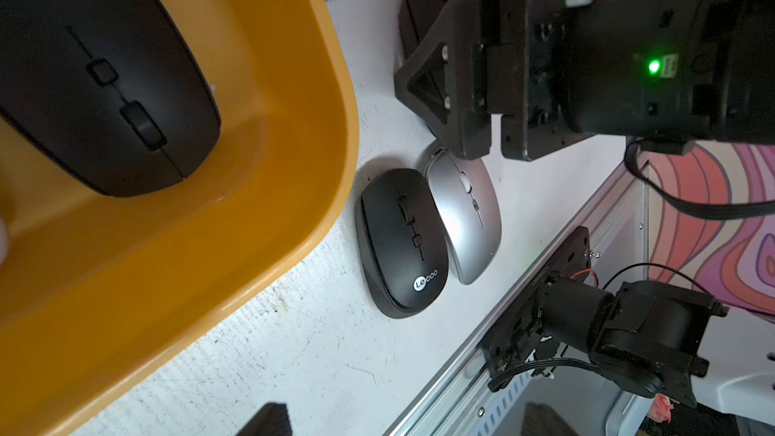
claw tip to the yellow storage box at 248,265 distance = 0.075 metres
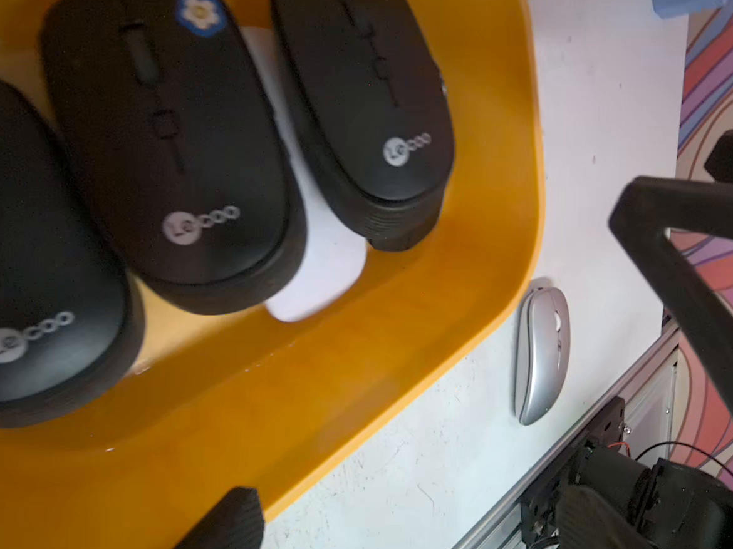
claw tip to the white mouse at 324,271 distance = 0.109 metres
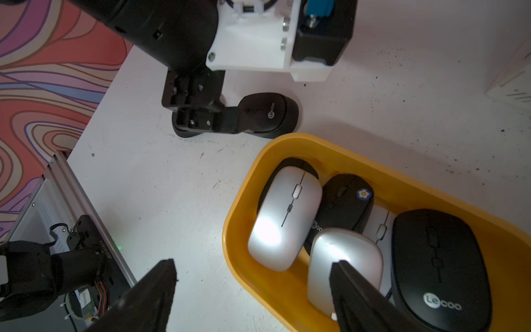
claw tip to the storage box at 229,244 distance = 0.123 metres
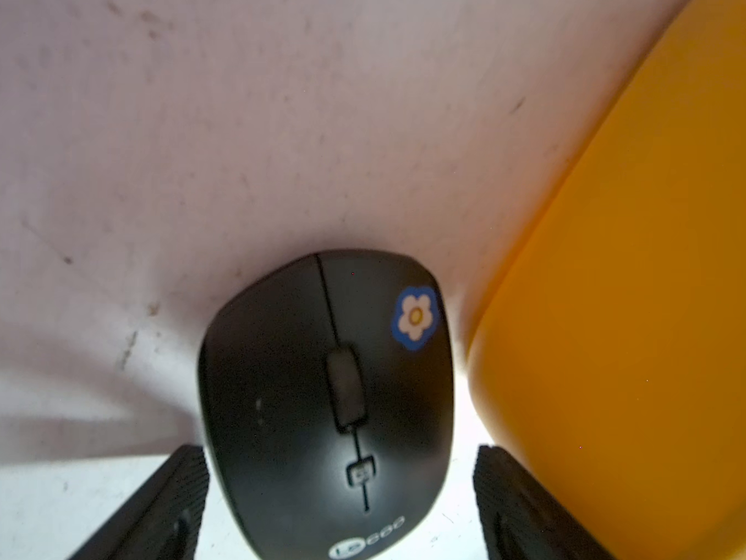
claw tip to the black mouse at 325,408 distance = 0.031 metres
